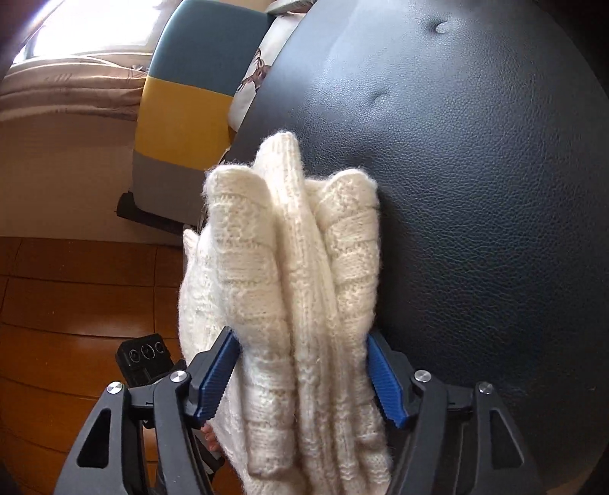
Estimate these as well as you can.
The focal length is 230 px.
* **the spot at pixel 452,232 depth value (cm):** 8.5
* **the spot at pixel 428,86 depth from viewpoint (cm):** 8.6
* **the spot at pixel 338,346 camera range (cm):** 9.3
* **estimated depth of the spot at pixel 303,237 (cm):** 10.0
